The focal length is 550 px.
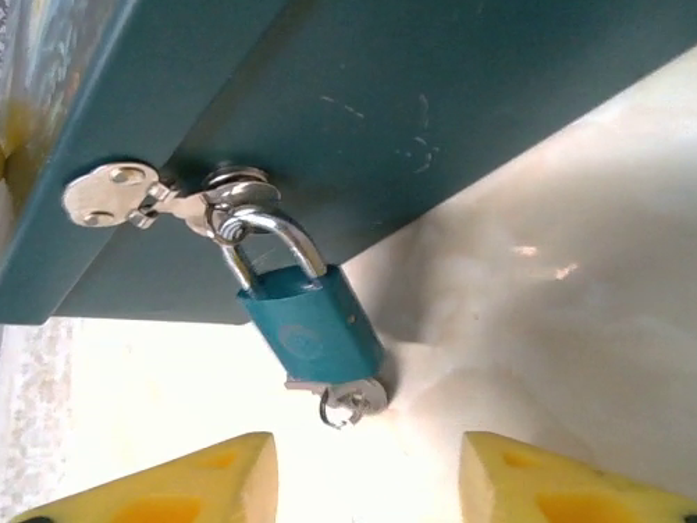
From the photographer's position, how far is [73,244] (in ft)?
0.361

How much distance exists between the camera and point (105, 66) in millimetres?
69

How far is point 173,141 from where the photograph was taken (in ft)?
0.275

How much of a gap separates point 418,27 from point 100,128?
0.047 metres

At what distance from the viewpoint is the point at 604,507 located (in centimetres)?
7.0

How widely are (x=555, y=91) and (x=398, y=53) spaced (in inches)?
1.17

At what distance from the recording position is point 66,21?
9.0cm

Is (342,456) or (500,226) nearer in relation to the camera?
(500,226)

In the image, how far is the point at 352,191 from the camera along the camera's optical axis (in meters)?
0.112

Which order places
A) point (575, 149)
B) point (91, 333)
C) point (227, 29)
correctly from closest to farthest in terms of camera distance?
point (227, 29) < point (575, 149) < point (91, 333)

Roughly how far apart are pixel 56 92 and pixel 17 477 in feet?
1.623

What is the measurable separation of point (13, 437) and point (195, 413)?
0.414 metres

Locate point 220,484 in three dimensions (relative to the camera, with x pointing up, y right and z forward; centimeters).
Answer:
(-3.0, -1.7, 7.4)

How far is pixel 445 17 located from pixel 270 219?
0.046 m

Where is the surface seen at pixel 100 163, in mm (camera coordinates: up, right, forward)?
(15, -39, 87)

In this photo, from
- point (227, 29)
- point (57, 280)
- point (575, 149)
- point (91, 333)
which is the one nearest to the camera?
point (227, 29)

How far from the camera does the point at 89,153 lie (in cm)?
8.5

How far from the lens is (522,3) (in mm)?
71

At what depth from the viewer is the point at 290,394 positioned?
0.160 m

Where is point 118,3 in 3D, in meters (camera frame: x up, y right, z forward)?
(0.030, -0.026, 0.063)

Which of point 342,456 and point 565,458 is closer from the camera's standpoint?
point 565,458

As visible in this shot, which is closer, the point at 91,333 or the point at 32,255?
the point at 32,255
